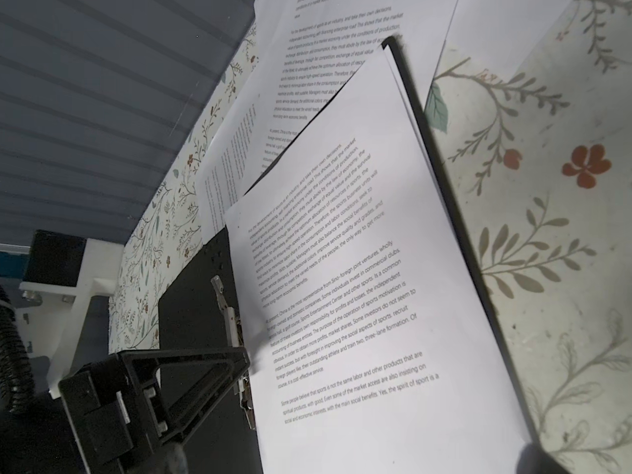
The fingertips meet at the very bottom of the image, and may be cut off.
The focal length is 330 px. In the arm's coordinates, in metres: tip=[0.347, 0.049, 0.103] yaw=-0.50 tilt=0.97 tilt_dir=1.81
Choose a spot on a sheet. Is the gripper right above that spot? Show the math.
Sheet: pixel (394, 432)
Spot straight below the gripper: (483, 412)
Gap right in the picture ≈ -0.054 m
Gap up in the picture ≈ -0.017 m
Picture right, in the arm's axes = (cos(yaw), sin(yaw)) = (cos(-0.50), sin(-0.50)) = (0.878, -0.479)
Picture up, in the arm's axes = (-sin(yaw), cos(yaw)) = (0.479, 0.878)
Move = gap right × picture right + gap up × picture up = -0.054 × (0.878, -0.479) + (-0.017) × (0.479, 0.878) = (-0.056, 0.011) m
Target = tip + move = (0.347, 0.049) + (-0.056, 0.011) = (0.291, 0.060) m
Length of the move = √((-0.056)² + 0.011²) = 0.057 m
Lined up (within 0.02 m)? 0.057 ≥ 0.02, so no
